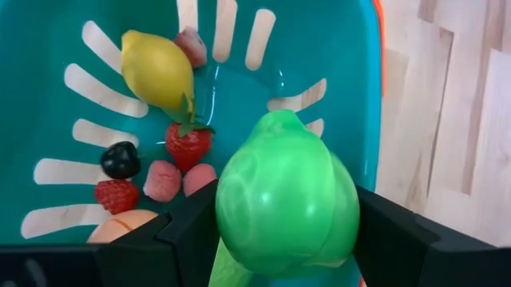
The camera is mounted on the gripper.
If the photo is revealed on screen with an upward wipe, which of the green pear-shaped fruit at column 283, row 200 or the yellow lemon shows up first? the green pear-shaped fruit
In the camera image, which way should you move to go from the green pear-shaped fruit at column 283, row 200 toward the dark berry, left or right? left
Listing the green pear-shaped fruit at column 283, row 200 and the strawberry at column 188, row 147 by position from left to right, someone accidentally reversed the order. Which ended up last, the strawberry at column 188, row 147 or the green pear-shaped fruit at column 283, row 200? the strawberry
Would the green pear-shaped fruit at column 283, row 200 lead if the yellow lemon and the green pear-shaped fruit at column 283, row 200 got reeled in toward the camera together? yes
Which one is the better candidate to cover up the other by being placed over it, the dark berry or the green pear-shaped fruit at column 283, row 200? the green pear-shaped fruit
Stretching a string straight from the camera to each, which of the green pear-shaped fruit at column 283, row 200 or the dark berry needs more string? the dark berry
